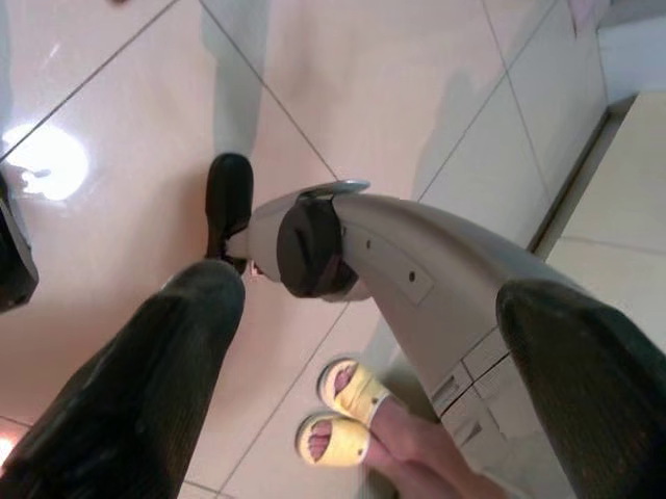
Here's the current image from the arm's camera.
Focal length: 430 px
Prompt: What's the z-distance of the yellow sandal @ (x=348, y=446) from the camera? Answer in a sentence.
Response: The yellow sandal @ (x=348, y=446) is at a depth of 81.7 centimetres.

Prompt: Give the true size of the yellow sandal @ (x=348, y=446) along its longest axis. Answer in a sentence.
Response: In the real world, the longest dimension of the yellow sandal @ (x=348, y=446) is about 14.3 centimetres.

